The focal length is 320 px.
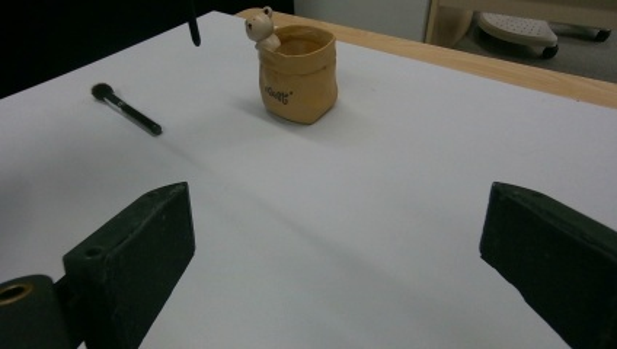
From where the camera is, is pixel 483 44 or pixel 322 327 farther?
pixel 483 44

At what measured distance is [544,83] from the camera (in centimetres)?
38.5

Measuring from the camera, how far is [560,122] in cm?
30.3

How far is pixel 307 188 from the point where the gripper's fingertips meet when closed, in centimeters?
16.1

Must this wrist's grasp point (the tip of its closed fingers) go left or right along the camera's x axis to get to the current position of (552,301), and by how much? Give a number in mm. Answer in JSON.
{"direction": "right", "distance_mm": 47}

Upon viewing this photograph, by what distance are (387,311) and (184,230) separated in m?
0.155

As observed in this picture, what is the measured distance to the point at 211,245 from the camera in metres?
0.240

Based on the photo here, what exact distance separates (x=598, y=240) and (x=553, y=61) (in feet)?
6.355

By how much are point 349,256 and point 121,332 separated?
0.178 meters

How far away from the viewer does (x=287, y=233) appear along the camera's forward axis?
0.242 meters

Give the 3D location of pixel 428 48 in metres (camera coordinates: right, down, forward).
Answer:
(0.182, -0.189, 0.475)

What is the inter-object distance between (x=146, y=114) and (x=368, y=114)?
0.864 ft

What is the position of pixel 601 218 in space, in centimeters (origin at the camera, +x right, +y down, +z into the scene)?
(21.3, 3.2, 22.7)

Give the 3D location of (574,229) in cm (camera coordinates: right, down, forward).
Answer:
(5.6, 1.2, 6.6)

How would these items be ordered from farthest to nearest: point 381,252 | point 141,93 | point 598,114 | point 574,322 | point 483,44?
point 483,44 > point 141,93 > point 598,114 > point 381,252 > point 574,322

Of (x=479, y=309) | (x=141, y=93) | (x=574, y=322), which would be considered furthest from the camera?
(x=141, y=93)

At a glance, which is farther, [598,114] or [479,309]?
[598,114]

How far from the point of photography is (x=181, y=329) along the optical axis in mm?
198

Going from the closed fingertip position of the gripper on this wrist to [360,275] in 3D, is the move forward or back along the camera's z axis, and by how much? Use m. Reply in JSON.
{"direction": "forward", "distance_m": 0.101}

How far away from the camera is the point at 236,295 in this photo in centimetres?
21.1

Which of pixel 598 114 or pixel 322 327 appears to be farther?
pixel 598 114

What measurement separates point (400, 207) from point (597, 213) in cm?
14.1

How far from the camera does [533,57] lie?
1570 millimetres

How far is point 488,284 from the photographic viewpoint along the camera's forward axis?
0.201 m

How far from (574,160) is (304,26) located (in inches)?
10.93

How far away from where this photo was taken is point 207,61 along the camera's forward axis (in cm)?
46.4

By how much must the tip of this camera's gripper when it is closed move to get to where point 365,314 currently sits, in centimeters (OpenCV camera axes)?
(2.7, 8.1, 8.3)
